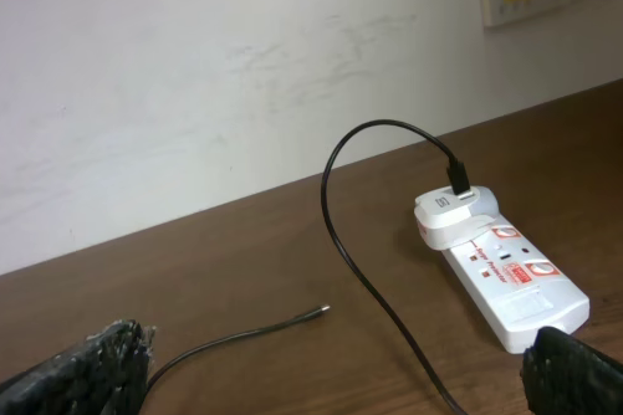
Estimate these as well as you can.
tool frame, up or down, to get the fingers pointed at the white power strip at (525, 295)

down

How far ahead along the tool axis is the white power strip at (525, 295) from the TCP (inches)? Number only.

6.4

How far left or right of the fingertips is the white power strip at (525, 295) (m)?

right 0.131

